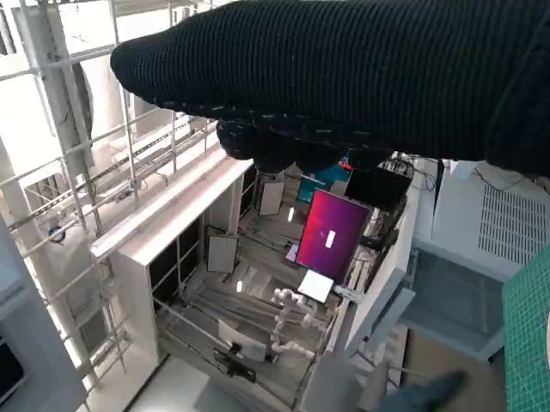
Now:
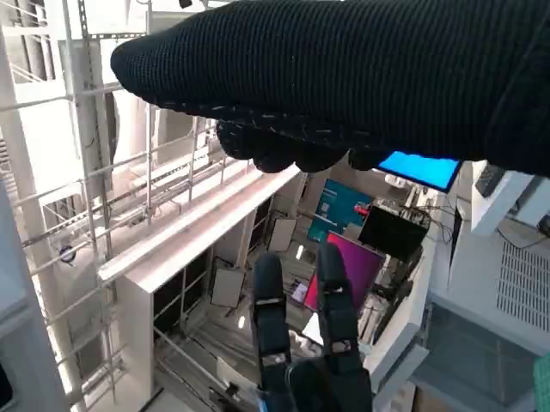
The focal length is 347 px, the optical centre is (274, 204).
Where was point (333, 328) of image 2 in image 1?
moved
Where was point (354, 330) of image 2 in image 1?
moved
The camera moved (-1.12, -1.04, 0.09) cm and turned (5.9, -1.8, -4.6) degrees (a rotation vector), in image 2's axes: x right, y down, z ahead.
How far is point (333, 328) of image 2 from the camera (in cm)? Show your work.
Match in image 1: it moved, so can't triangulate
Depth by eye ≈ 18.2 cm
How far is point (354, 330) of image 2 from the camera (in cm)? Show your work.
Match in image 1: it moved, so can't triangulate
Depth by eye ≈ 18.5 cm
